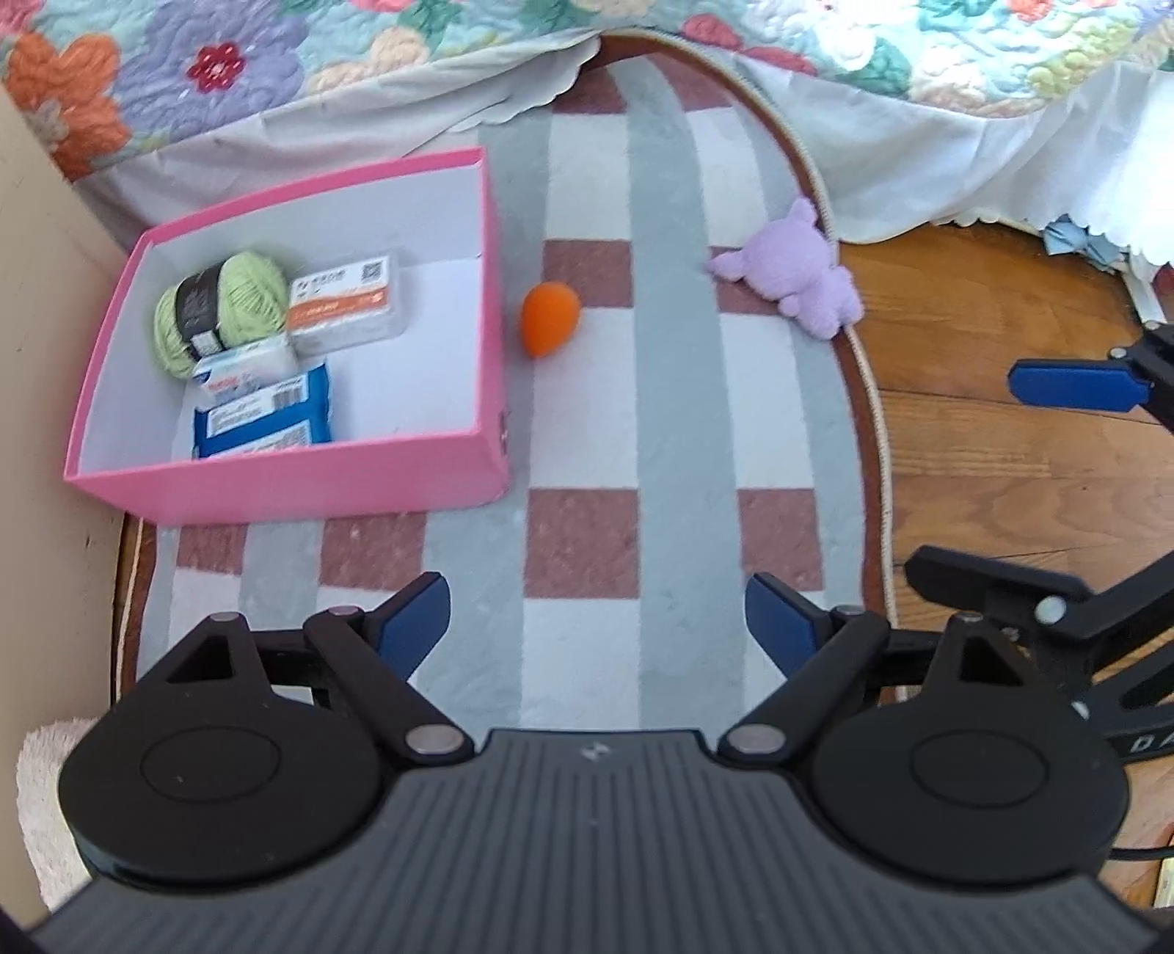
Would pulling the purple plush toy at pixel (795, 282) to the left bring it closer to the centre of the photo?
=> yes
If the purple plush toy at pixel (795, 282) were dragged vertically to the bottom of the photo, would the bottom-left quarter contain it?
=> no
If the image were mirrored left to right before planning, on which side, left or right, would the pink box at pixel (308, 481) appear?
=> right
